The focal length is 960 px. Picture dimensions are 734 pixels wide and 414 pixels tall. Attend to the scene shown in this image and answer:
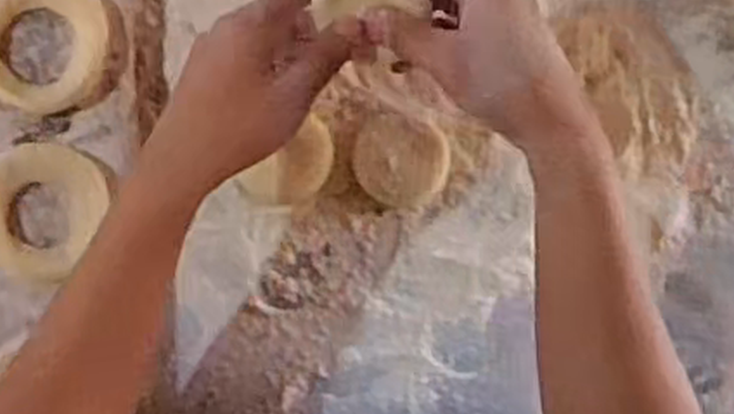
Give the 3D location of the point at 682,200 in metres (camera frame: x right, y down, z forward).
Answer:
(0.218, -0.005, 0.662)

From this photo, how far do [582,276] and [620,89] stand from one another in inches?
7.78

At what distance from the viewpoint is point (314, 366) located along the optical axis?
0.615 m

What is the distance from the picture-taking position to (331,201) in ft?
2.066

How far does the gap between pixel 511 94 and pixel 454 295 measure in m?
0.179

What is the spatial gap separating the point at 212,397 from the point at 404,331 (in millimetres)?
129

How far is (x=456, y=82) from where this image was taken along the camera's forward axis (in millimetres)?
507

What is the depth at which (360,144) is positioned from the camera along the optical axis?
62.8cm

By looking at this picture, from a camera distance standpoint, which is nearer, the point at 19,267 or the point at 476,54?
the point at 476,54

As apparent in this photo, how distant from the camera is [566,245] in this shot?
1.668 feet

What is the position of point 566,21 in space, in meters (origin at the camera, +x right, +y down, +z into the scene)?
(0.135, -0.125, 0.651)

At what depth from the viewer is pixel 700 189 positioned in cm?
66.5

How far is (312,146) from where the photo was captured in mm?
624

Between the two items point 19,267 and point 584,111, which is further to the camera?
point 19,267

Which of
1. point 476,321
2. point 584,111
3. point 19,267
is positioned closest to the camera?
point 584,111

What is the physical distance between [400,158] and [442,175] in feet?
0.099

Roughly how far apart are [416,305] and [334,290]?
0.178 feet

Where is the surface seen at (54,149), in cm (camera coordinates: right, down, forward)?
(-18.8, -3.4, 58.0)

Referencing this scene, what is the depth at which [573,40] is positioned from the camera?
2.136ft

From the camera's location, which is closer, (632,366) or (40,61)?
(632,366)

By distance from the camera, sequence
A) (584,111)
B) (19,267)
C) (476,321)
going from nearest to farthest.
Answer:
(584,111), (19,267), (476,321)

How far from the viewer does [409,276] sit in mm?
632

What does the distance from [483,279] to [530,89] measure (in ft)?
0.590
